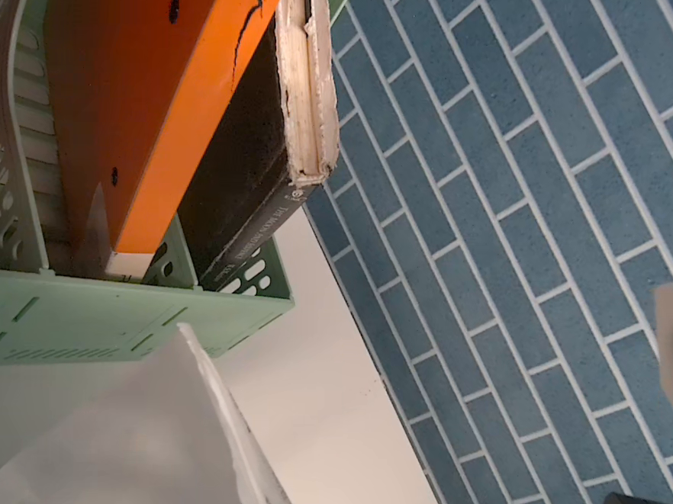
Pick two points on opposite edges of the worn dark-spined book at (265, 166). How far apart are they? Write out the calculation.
True span ≈ 14.0 cm
Endpoints: (207, 289), (329, 34)
Apparent span = √((329 - 207)² + (289 - 34)²) = 283 px
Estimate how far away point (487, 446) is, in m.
0.590
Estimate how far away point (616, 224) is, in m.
0.485
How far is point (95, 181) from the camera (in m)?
0.259
